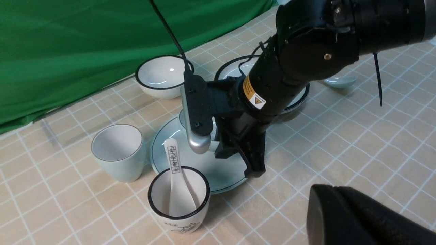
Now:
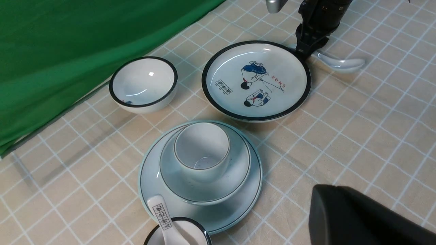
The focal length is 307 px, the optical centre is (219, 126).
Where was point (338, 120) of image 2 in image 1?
[331, 122]
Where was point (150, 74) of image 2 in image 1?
[171, 70]
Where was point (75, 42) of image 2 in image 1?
[113, 35]
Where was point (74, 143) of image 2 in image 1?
[97, 117]
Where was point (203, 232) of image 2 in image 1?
[204, 179]
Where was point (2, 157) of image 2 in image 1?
[34, 122]
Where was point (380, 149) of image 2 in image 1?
[367, 148]
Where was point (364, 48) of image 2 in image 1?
[359, 70]
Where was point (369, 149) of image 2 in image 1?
[358, 146]
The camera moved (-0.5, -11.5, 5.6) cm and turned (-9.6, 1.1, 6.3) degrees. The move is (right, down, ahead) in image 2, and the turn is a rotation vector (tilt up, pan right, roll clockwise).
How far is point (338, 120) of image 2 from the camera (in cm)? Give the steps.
In image 1: (331, 122)
Lens distortion: small
Corrected for the turn = (331, 122) rotated by (9.6, -1.1, -6.3) degrees = (323, 58)
Shift in y = 58 - 120 = -62 px
Pixels from centre = 58 - 126 = -68 px
Depth = (focal length * move down - pixels from centre * move ahead) / shift = (307 * (-11.5) - (-68) * 5.6) / (-62) = (-3530.5 - (-380.8)) / (-62) = -3149.7 / (-62) = 50.8 cm
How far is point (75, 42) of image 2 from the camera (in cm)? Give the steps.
In image 1: (113, 35)
Lens distortion: small
Corrected for the turn = (113, 35) rotated by (9.6, -1.1, -6.3) degrees = (86, -11)
Shift in y = -11 - 42 = -53 px
Pixels from centre = -11 - 126 = -137 px
Depth = (focal length * move down - pixels from centre * move ahead) / shift = (307 * (-11.5) - (-137) * 5.6) / (-53) = (-3530.5 - (-767.2)) / (-53) = -2763.3 / (-53) = 52.1 cm
